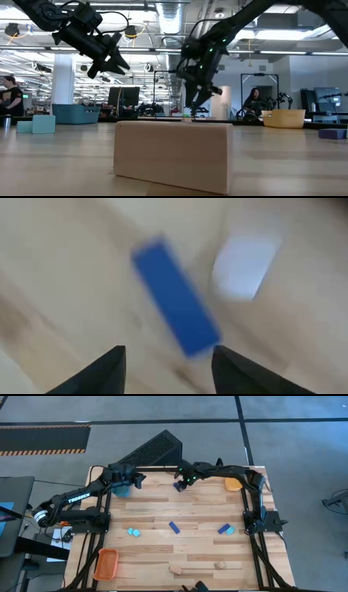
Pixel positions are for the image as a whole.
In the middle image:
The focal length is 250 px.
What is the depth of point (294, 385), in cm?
6.8
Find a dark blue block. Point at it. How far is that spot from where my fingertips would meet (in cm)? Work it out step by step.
Where the fingertips would meet: at (170, 356), depth ≈ 10.9 cm
Dark blue block: at (174, 318), depth ≈ 15.5 cm
Forward = object depth - fingertip depth = 15.5 - 10.9 = 4.6 cm
Right of the fingertips ≈ 0.7 cm
Down from the fingertips ≈ -1.6 cm
Straight-line distance = √(forward² + right² + down²) = √(4.6² + 0.7² + (-1.6)²) = 4.9 cm
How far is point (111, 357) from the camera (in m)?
0.09
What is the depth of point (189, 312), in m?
0.15
